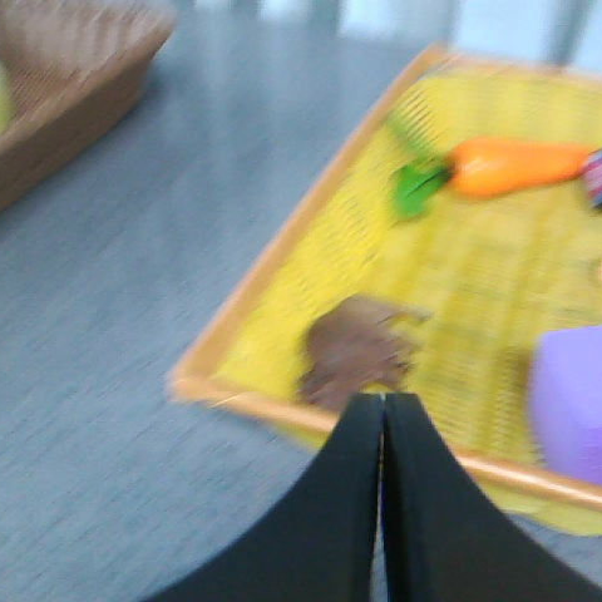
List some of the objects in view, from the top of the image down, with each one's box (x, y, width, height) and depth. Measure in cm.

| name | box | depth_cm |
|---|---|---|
| orange carrot | [446, 137, 148, 61] | 45.3 |
| brown toy | [300, 295, 130, 116] | 31.3 |

